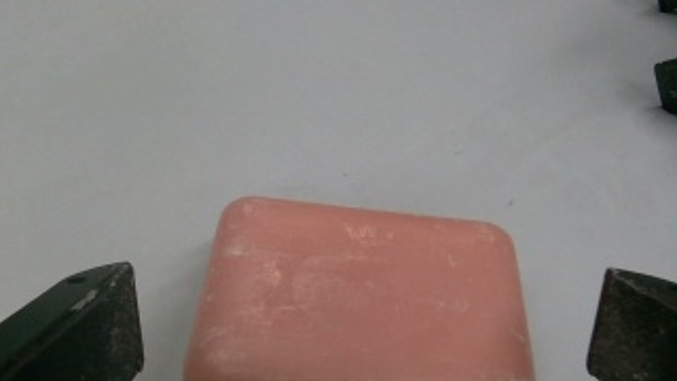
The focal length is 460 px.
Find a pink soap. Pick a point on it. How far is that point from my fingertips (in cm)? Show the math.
Where the fingertips would meet: at (356, 284), depth ~ 11.4 cm
Pink soap: at (362, 335), depth ~ 9.8 cm
Forward = object depth - fingertip depth = 9.8 - 11.4 = -1.6 cm
Right of the fingertips ~ 0.0 cm
Down from the fingertips ~ 1.0 cm
Distance = sqrt(forward**2 + right**2 + down**2) = sqrt((-1.6)**2 + 0.0**2 + 1.0**2) = 1.9 cm
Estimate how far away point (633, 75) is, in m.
0.202
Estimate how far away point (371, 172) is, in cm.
16.2
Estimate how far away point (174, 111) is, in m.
0.171
